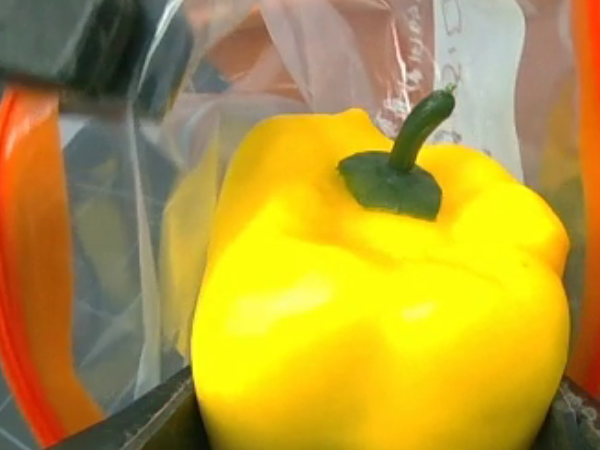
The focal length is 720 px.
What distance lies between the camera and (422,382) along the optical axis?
104mm

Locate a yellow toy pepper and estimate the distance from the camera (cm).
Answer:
(380,346), 10.5 cm

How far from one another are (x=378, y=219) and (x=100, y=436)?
0.179ft

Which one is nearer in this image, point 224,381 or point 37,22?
point 37,22

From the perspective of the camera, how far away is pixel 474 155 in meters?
0.14

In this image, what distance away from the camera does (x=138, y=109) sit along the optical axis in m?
0.09

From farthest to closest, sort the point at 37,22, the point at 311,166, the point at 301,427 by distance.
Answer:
the point at 311,166 > the point at 301,427 > the point at 37,22

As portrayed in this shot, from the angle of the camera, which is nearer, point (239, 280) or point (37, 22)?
point (37, 22)

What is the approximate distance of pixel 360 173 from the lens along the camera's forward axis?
127 millimetres

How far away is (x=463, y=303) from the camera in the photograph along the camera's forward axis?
10.5cm

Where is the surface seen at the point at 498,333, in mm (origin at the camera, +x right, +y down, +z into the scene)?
(30, 16, 105)

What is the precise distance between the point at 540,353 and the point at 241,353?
0.05 m

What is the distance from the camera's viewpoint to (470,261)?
0.11 metres

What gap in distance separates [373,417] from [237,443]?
24 millimetres

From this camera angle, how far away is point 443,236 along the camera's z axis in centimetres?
11.8

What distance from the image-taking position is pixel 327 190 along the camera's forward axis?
125 mm

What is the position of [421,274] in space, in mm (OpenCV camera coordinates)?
(18, 8, 108)
